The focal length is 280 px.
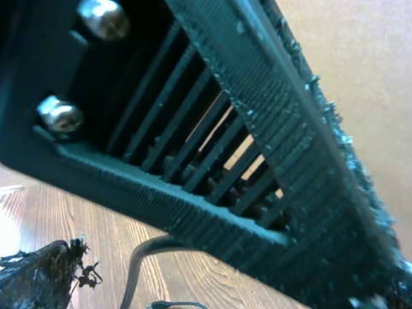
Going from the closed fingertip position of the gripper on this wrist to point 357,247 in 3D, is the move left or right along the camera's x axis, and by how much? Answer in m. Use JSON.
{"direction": "right", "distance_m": 0.019}

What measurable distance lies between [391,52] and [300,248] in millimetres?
517

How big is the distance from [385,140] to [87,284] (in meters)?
0.63

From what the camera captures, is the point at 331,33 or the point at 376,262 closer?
the point at 376,262

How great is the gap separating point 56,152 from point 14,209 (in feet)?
2.89

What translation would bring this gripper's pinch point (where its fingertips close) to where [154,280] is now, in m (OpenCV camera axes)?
(-0.108, 0.227, 0.483)

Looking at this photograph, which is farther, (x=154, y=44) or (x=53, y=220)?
(x=53, y=220)

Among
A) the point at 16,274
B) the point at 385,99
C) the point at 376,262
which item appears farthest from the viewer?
the point at 385,99

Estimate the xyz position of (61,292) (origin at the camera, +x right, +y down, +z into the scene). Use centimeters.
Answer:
(-4.4, 4.2, 8.6)

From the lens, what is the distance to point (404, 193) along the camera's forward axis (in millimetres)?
459

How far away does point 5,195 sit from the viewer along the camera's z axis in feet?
2.72

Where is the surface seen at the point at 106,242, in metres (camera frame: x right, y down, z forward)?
(-0.236, 0.208, 0.667)

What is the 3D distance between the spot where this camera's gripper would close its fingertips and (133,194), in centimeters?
5.1

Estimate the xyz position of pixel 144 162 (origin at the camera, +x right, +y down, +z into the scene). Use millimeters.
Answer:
(-12, 2, 57)

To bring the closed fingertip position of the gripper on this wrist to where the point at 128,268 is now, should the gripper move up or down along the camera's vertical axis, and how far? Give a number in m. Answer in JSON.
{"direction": "down", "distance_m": 0.211}

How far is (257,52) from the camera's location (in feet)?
0.13

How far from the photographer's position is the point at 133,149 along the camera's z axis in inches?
2.26

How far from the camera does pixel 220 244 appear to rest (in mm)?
51

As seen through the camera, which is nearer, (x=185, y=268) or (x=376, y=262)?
(x=376, y=262)

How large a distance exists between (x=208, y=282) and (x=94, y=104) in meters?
0.58

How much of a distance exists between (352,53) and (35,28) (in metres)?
0.57

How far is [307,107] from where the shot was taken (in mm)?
40

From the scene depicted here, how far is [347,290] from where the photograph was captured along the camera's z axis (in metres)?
0.04

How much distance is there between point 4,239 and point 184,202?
2.659 ft

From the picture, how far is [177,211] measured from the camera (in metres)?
0.05

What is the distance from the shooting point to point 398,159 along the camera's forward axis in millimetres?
456

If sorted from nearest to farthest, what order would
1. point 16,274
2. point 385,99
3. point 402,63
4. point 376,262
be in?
point 376,262 < point 16,274 < point 402,63 < point 385,99
